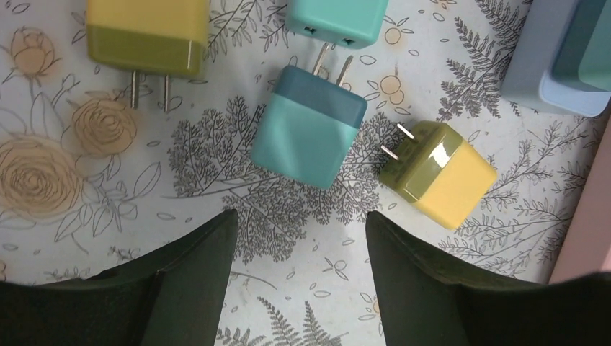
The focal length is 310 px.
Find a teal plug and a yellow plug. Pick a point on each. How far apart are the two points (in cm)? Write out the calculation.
Teal plug: pixel (306, 137), depth ≈ 13.4 cm
Yellow plug: pixel (439, 173), depth ≈ 14.9 cm
Gap across the image ≈ 6.6 cm
Depth gap = 14.9 - 13.4 = 1.5 cm
Total distance = √(gap across the image² + depth gap²) = √(6.6² + 1.5²) = 6.8 cm
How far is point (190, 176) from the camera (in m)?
0.15
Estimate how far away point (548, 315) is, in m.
0.04
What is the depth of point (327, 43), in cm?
14.4
